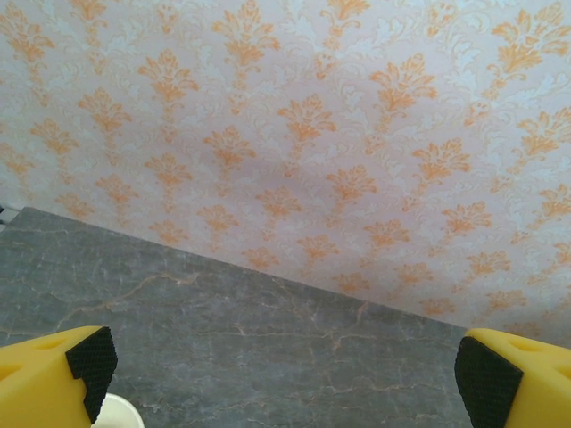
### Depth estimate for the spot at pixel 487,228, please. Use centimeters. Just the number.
41.3

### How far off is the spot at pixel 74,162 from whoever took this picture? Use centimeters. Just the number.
45.1

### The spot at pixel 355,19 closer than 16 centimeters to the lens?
No.

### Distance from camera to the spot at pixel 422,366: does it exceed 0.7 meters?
No.

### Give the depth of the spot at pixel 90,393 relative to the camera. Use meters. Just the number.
0.085

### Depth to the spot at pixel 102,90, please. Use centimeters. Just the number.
36.5

